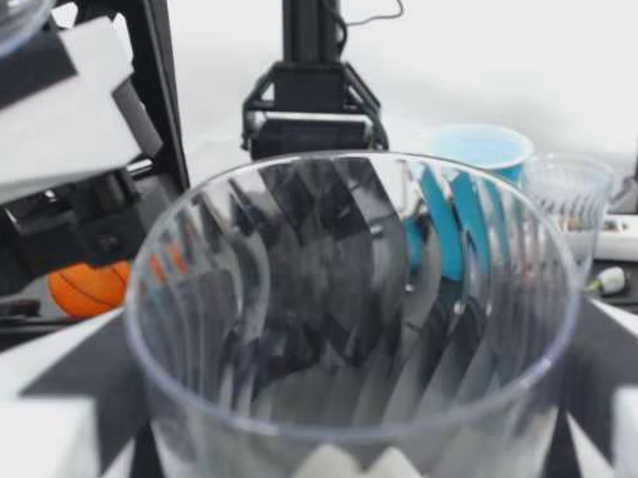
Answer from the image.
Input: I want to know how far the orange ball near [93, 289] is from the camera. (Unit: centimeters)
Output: Looks like 64 centimeters.
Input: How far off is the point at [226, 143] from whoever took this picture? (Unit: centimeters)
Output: It's roughly 90 centimeters from the lens.
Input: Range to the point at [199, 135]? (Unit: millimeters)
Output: The depth is 911 millimeters.
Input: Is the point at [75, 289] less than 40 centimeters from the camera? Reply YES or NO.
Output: NO
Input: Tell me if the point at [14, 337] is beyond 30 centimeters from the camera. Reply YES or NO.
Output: YES
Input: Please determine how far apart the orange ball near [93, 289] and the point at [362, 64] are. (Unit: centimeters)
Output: I'd say 41 centimeters.
